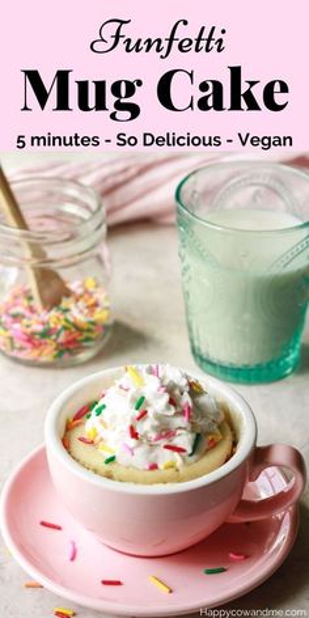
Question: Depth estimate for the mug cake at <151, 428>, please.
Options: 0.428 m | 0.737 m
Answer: 0.737 m

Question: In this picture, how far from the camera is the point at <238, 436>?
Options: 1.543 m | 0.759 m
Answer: 0.759 m

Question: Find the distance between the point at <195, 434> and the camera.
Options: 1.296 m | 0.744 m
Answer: 0.744 m

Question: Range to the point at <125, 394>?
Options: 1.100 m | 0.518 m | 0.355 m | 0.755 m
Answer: 0.755 m

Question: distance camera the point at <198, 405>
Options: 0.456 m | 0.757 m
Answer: 0.757 m

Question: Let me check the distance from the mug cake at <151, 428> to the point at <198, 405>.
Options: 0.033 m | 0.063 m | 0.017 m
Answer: 0.033 m

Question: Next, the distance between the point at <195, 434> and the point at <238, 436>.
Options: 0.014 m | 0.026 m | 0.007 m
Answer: 0.026 m

